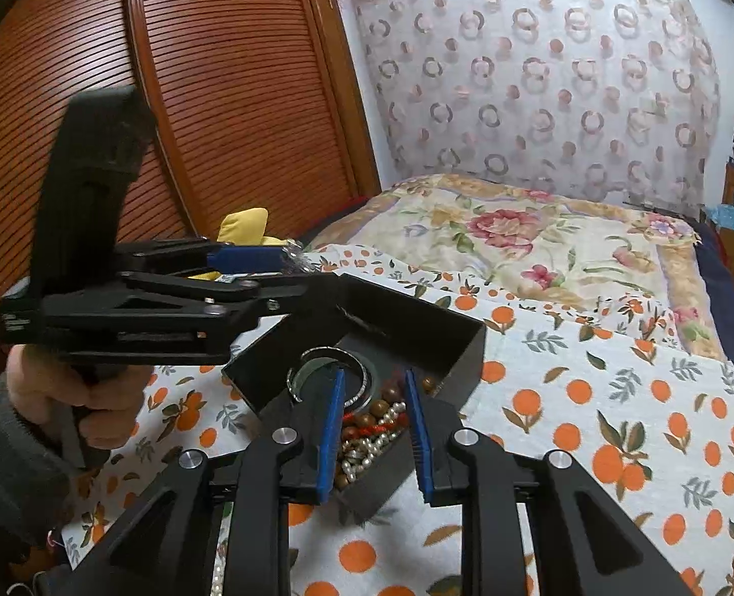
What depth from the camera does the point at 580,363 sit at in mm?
194

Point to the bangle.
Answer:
(359, 382)

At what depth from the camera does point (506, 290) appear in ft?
2.247

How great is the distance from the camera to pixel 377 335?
0.256 meters

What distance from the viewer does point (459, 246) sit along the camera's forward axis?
2.948 feet

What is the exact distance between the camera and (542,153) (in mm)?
1520

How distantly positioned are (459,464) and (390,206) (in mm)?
1140

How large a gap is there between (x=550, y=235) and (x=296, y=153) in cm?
91.8

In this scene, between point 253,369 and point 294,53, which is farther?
point 294,53

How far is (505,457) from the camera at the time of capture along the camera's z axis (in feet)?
0.219

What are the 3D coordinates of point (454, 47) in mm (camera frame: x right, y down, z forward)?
(519, -1537, 1385)

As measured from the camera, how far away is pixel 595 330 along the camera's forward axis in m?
0.212

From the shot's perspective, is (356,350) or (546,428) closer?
(546,428)

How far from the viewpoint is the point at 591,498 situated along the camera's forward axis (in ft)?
0.155

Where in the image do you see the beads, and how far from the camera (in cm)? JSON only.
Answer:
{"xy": [372, 417], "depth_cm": 19.7}

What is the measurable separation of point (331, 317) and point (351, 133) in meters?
1.254

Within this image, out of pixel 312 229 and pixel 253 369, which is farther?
pixel 312 229

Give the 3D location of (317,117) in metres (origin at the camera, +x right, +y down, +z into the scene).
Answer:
(-0.197, -0.704, 1.056)

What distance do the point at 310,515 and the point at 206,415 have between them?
139 mm

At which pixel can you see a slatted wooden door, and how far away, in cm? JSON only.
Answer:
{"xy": [225, 87], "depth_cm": 72.3}
